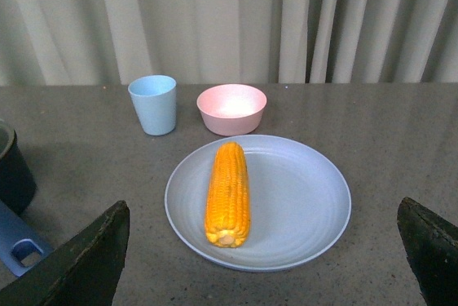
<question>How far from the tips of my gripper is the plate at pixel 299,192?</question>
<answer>0.334 meters</answer>
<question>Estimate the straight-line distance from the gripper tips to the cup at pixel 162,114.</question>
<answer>0.441 meters</answer>
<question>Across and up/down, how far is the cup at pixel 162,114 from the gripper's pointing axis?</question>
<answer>0.127 meters left, 0.162 meters down</answer>
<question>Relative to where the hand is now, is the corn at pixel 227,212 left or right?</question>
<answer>left</answer>
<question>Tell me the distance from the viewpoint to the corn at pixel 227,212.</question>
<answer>0.342 meters</answer>
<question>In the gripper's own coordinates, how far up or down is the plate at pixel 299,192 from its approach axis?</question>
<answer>0.206 meters down</answer>
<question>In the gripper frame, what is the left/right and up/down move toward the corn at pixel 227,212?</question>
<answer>0.017 meters left, 0.172 meters down</answer>
